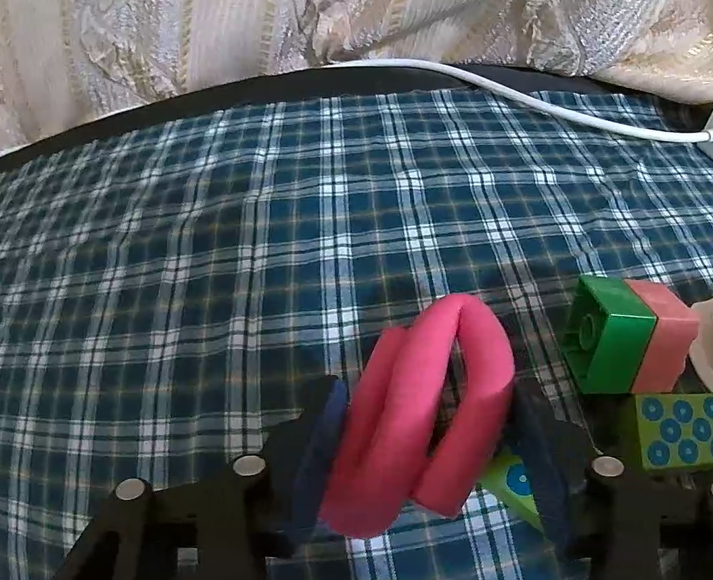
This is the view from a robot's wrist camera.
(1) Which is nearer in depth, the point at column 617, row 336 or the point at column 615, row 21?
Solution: point at column 617, row 336
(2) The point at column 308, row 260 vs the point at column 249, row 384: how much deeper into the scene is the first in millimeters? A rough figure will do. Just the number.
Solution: 33
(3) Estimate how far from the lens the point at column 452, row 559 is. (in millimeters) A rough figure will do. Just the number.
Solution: 106
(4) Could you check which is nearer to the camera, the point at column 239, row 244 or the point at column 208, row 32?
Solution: point at column 239, row 244
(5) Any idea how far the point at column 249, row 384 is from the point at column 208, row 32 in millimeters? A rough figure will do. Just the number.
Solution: 249
